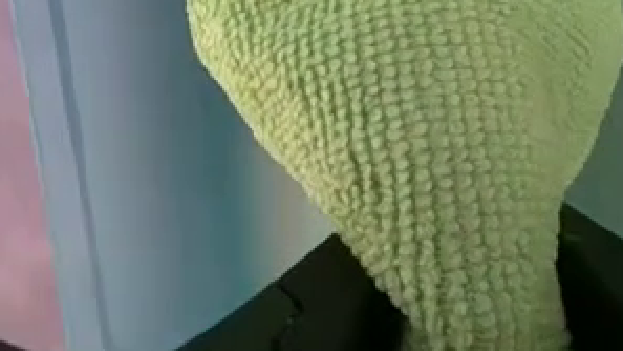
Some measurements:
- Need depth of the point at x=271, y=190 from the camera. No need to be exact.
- ~0.18 m
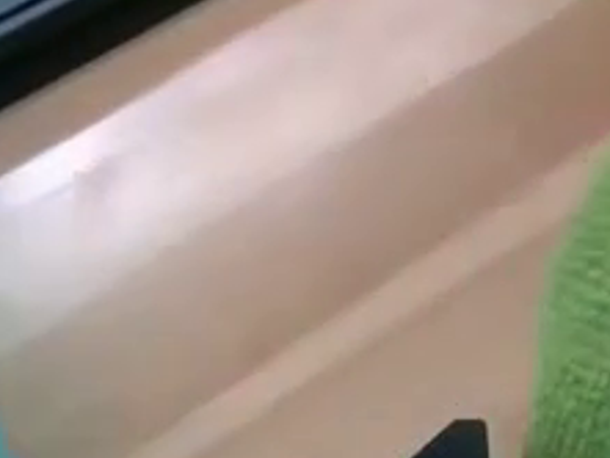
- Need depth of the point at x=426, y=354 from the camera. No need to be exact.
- ~0.18 m
